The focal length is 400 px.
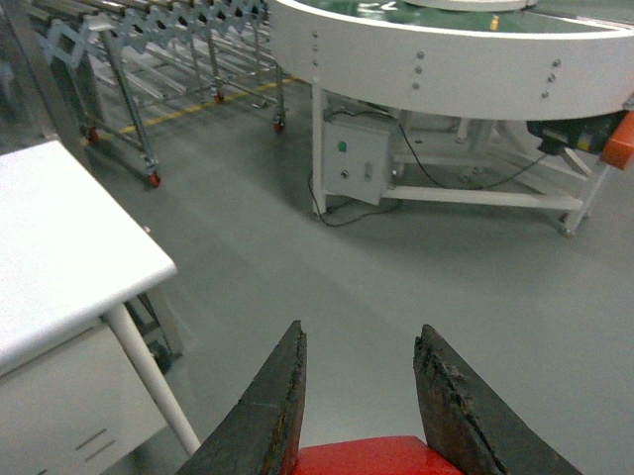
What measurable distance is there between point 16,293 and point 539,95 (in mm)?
1337

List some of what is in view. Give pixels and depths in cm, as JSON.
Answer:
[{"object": "red block", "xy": [371, 457], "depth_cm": 7.9}]

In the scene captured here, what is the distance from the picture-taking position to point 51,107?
951mm

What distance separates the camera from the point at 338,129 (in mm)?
1489

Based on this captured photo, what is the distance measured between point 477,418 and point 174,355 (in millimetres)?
1333

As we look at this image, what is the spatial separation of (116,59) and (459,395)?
1879 mm

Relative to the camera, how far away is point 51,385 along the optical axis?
1.936 ft

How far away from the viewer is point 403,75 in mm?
1212

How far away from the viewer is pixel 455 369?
0.079 meters

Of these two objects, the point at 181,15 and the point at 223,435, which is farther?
the point at 181,15

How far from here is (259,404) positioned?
0.234 feet

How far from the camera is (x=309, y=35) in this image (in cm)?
134.1

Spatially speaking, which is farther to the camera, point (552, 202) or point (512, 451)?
point (552, 202)

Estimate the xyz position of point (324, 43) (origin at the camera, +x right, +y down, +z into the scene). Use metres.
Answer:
(0.004, -0.675, 1.310)

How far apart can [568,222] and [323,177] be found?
109.5 cm

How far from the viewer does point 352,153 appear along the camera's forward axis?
1.525m

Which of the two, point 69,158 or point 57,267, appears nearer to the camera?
point 57,267

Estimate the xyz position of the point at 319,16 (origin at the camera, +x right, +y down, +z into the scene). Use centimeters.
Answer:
(-1.3, -74.7, 128.0)
